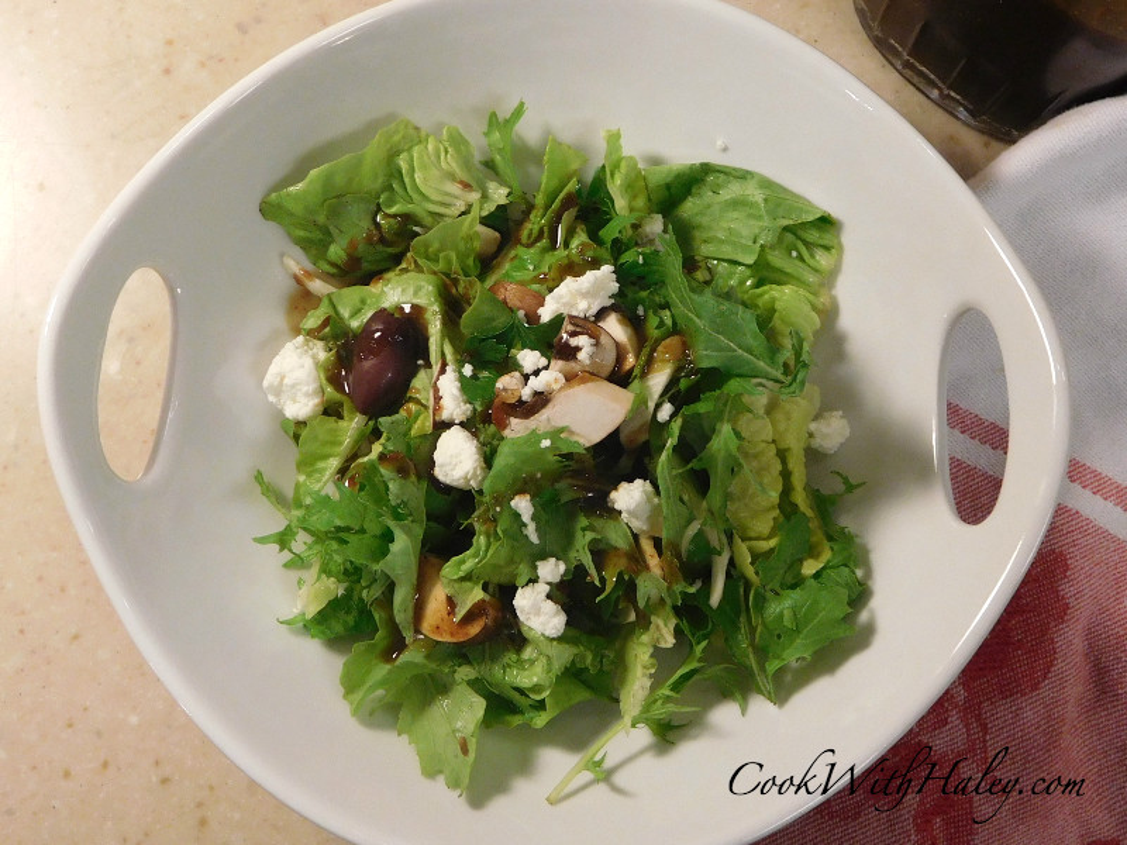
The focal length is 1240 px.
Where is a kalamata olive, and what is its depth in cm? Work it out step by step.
Position in the image: (383, 362)
Edge pixels: (369, 416), (396, 317)
Size in pixels = sqrt((396 - 369)**2 + (416 - 317)**2) = 103 px
Physical size ~ 2.5 cm
Depth = focal length * physical size / size in pixels = 1240 * 2.5 / 103 = 30.1 cm
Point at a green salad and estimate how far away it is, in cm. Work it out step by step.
Position in the image: (555, 435)
Edge pixels: (459, 131), (629, 728)
Size in pixels = sqrt((629 - 459)**2 + (728 - 131)**2) = 621 px
Physical size ~ 14.8 cm
Depth = focal length * physical size / size in pixels = 1240 * 14.8 / 621 = 29.6 cm
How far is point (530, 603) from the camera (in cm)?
28.2
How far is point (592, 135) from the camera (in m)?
0.32
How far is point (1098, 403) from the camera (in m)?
0.34
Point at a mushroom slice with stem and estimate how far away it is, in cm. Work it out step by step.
Position in the image: (572, 410)
Edge pixels: (497, 424), (633, 400)
Size in pixels = sqrt((633 - 497)**2 + (424 - 400)**2) = 138 px
Physical size ~ 3.1 cm
Depth = focal length * physical size / size in pixels = 1240 * 3.1 / 138 = 27.9 cm
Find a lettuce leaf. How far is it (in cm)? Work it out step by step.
Position in the image: (383, 199)
Edge pixels: (288, 233), (479, 165)
Size in pixels = sqrt((479 - 288)**2 + (233 - 165)**2) = 203 px
Physical size ~ 5.1 cm
Depth = focal length * physical size / size in pixels = 1240 * 5.1 / 203 = 31.2 cm
